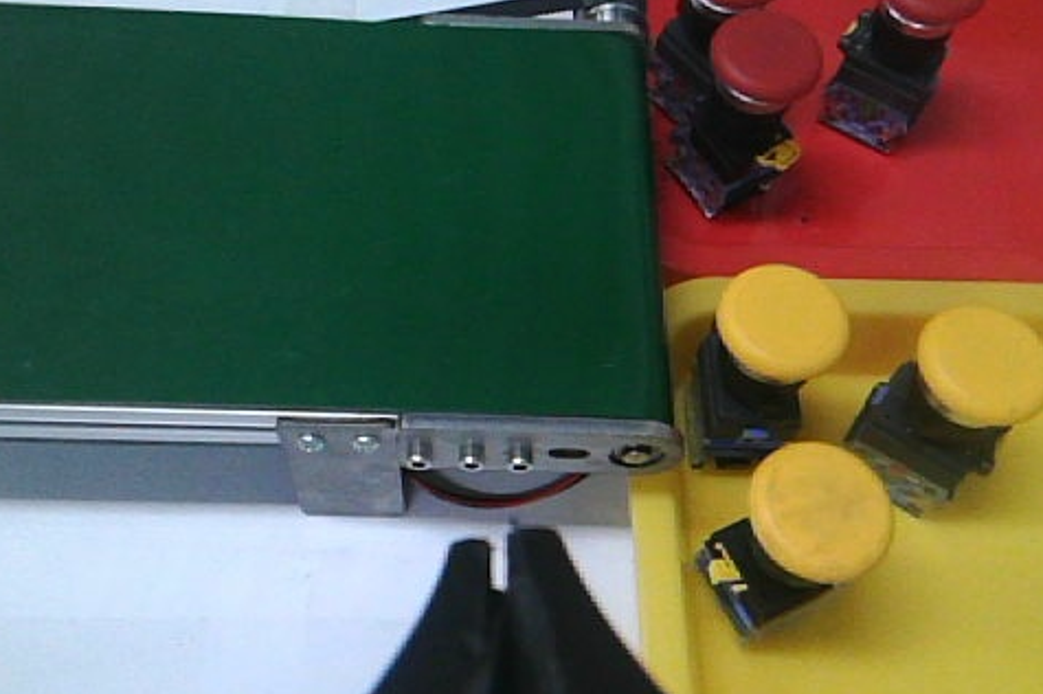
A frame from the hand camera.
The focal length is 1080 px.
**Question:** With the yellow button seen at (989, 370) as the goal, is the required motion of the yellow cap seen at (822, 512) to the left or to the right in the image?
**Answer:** right

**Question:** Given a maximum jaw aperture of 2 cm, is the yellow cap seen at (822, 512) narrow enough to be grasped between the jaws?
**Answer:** nope

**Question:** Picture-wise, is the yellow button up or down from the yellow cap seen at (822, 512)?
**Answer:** up

